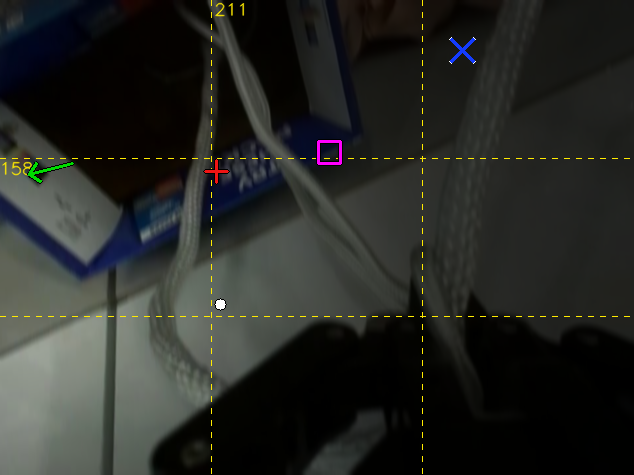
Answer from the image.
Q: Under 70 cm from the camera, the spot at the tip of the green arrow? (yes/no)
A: yes
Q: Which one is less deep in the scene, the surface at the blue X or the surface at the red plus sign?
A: the surface at the red plus sign
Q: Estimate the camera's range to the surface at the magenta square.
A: 36.3 cm
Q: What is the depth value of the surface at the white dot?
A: 35.0 cm
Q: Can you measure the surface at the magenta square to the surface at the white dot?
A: 13.7 cm
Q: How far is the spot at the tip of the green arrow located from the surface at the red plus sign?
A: 12.8 cm
